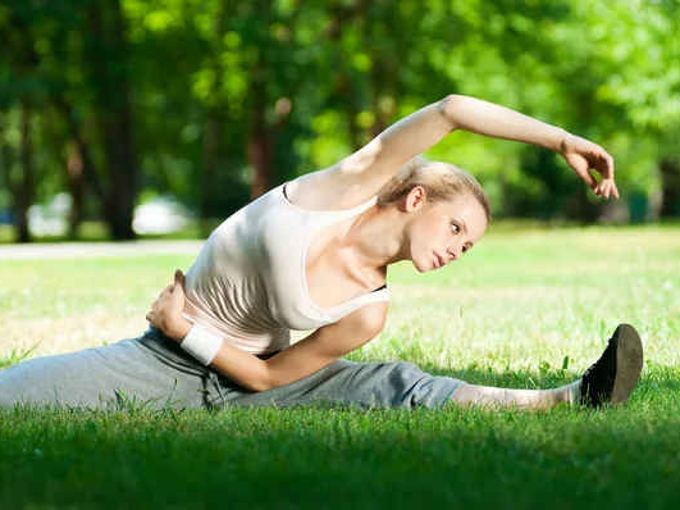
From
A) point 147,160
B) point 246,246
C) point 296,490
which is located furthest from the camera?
point 147,160

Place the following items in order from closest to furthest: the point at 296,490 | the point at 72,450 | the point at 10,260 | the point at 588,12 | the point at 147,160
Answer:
the point at 296,490 < the point at 72,450 < the point at 10,260 < the point at 588,12 < the point at 147,160

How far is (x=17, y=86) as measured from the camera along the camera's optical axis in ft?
87.7

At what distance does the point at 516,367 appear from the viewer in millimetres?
6617

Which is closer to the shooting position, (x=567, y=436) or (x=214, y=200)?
(x=567, y=436)

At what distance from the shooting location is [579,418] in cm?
454

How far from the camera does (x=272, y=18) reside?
2892cm

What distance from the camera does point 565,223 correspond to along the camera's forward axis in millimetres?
50941

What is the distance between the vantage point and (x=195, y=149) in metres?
48.6

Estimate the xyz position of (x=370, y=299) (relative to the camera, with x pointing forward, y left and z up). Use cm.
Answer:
(502, -13, -18)

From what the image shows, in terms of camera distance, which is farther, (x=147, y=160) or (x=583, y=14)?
(x=147, y=160)

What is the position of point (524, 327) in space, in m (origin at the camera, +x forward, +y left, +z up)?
(8.33, -1.25, -0.49)

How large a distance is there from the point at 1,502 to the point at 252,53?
26.4 m

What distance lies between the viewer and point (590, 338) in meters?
7.56

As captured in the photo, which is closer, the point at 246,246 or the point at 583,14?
the point at 246,246

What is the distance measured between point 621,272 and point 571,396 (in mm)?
8458

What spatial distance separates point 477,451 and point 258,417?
126cm

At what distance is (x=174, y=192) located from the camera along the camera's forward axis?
2403 inches

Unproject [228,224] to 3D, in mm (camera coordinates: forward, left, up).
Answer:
(5182, 472, 127)

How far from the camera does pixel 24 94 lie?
1065 inches

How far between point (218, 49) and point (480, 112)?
28.0 m

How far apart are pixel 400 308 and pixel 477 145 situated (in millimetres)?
40051

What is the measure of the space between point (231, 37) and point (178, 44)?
3.18 m
